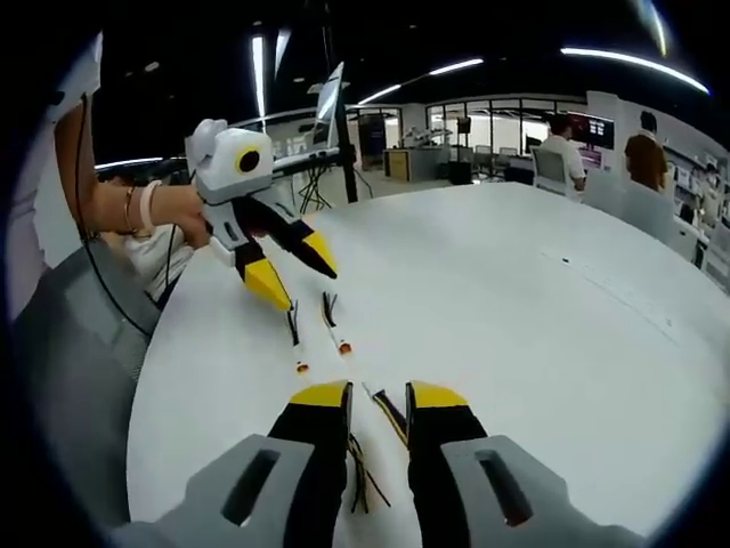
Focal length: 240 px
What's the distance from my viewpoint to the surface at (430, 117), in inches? Around 214.0 in.
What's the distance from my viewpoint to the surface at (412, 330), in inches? Around 8.3 in.
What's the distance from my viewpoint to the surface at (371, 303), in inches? Around 9.9 in.
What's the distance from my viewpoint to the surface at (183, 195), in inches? Around 7.9 in.
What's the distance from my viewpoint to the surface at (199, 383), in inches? Around 6.4 in.
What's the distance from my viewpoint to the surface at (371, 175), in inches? Around 211.2 in.
